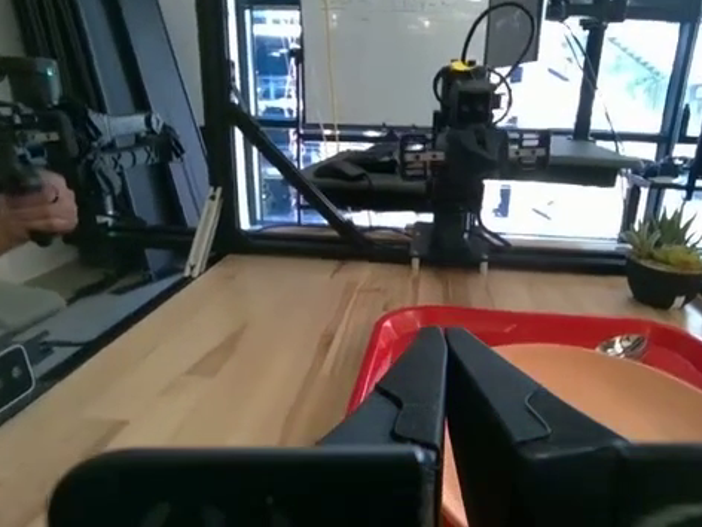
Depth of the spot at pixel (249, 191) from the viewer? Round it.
82 cm
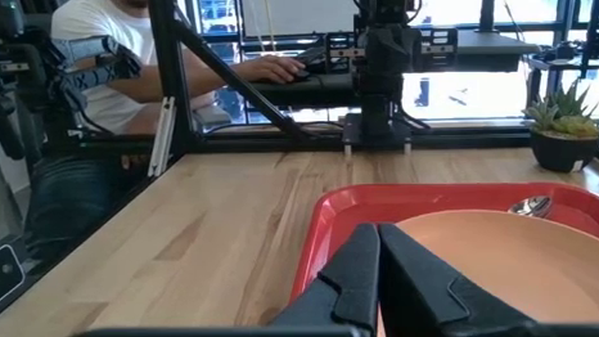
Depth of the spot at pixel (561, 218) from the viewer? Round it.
48 cm
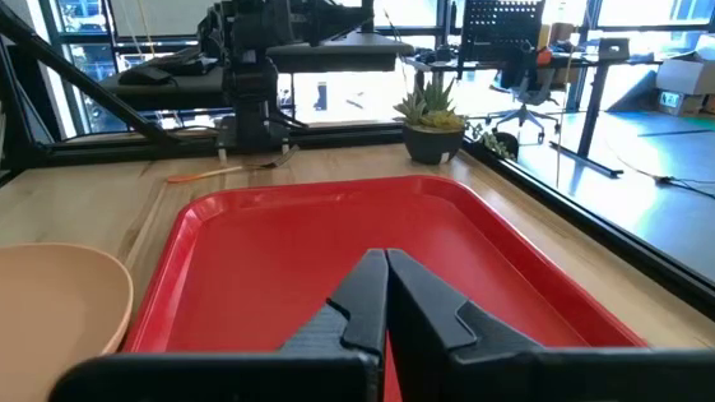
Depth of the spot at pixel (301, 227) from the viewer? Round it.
48 cm
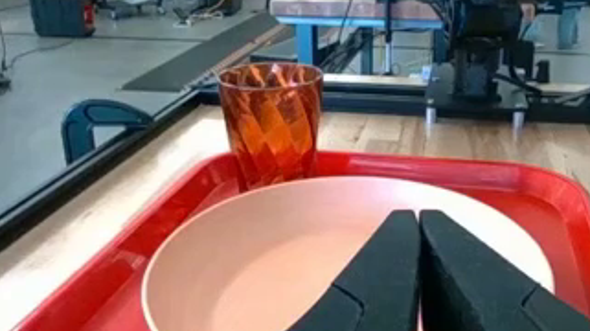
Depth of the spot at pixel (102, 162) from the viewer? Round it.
63 cm
